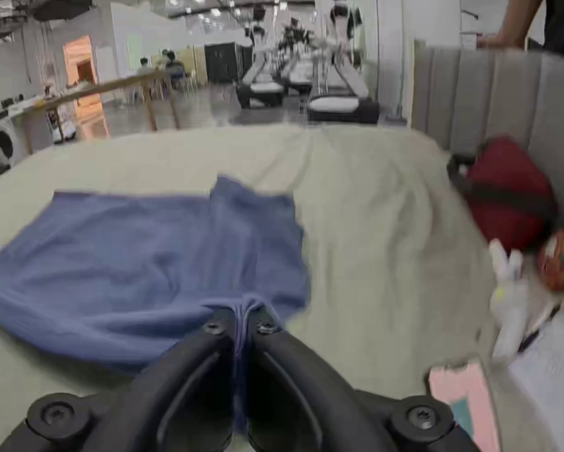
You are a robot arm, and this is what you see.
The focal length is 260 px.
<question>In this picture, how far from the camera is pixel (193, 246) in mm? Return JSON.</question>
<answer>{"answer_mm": 379}</answer>
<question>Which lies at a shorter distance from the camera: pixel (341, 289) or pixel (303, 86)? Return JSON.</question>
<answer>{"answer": "pixel (341, 289)"}</answer>
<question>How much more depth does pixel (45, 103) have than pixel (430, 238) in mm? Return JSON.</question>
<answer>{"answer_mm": 1031}</answer>
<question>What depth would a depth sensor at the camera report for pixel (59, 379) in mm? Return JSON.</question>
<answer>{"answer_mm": 183}</answer>
